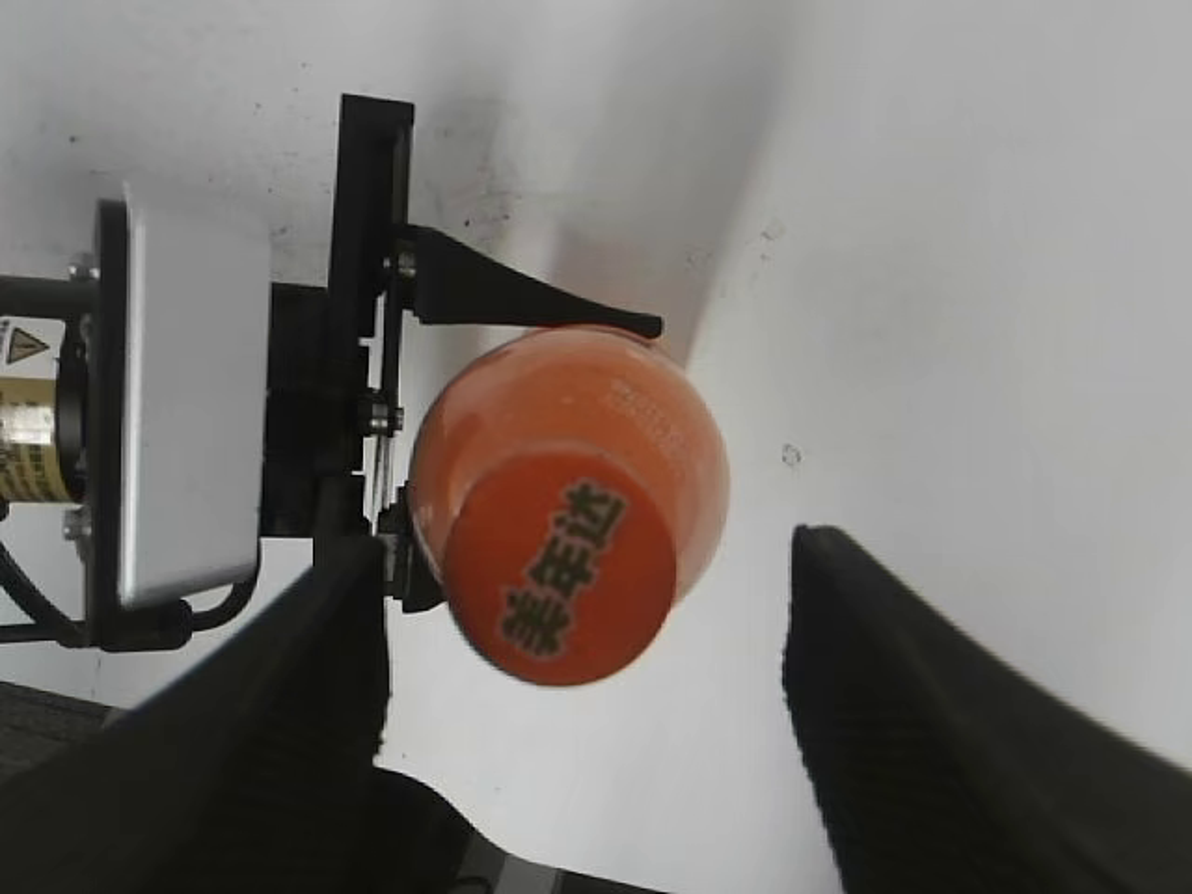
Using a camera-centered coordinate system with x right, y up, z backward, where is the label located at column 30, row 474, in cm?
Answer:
(-12.6, -1.3, -20.5)
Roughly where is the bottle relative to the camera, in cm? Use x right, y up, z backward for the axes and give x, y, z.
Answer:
(-0.4, -0.6, -10.7)
